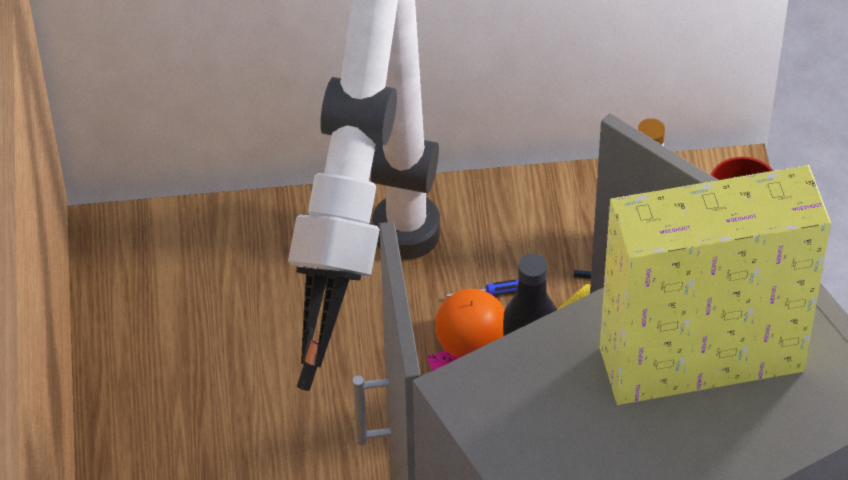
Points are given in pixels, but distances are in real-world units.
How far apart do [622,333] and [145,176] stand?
1.048 m

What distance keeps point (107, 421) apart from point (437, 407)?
72.8cm

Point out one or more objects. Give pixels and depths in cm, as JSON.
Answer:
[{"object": "screwdriver", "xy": [500, 287], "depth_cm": 302.0}, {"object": "battery", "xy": [308, 368], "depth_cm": 265.6}]

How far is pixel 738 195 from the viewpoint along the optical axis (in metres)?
2.171

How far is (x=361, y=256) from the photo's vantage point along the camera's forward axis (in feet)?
8.635

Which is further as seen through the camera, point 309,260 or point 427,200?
point 427,200

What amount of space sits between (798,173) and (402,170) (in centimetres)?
83.9

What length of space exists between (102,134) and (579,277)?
0.579 meters

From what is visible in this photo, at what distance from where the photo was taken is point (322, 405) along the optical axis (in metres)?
2.941

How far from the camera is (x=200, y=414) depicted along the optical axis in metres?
2.935

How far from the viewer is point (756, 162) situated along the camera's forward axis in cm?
302.1

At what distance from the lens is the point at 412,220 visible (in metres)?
3.030

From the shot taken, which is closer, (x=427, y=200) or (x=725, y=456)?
(x=725, y=456)

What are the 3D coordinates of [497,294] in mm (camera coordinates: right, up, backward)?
(84, -63, -3023)

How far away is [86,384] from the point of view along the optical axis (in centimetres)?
296.2

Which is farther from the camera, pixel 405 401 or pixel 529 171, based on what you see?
pixel 529 171

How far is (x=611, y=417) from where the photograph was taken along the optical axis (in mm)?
2295

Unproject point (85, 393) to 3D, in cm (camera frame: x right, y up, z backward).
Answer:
(-38.0, -17.2, -295.4)
